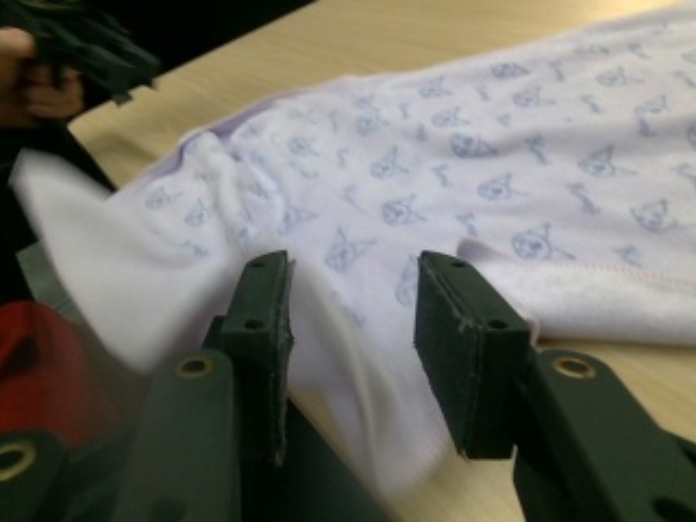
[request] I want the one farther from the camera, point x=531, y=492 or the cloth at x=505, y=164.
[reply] My answer is the cloth at x=505, y=164.
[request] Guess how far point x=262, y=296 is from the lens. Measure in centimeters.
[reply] It's roughly 8.6 cm from the lens.
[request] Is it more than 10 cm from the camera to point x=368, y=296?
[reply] yep
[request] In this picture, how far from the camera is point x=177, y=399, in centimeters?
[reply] Maybe 6.1 cm.
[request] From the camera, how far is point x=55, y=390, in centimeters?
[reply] Close to 26.5 cm.
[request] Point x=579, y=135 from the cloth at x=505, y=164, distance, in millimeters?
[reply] Somewhere around 52 mm.
